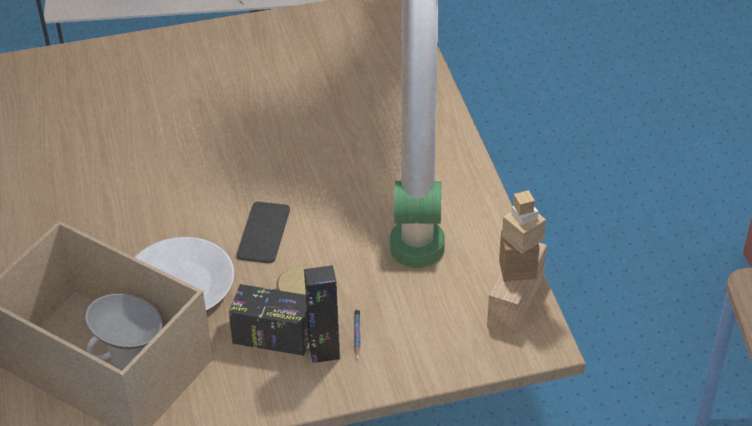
Work out how far the block at <513, 298> is from the camera's viewpoint. (in meters) Digits only.
2.37
Work out how far the pencil at <356, 332> is from the camera's viewpoint. (in meters) Digits only.
2.41
Work out how far the bowl at <123, 320> is from the camera's viewpoint. (in meters) Digits only.
2.32
Work out how far the phone at <263, 232> is from the camera's viewpoint. (in meters) Digits only.
2.58
Work out how far pixel <215, 298> is from the camera's viewpoint. (in meters) Digits only.
2.46
Work out how far pixel <574, 210> is from the camera's viewpoint. (in meters) Digits only.
3.50
What's the distance to pixel <147, 295> from the camera position? (in meters) Digits only.
2.36
What's the depth of pixel <135, 311> in this frame? (in meters) Digits only.
2.33
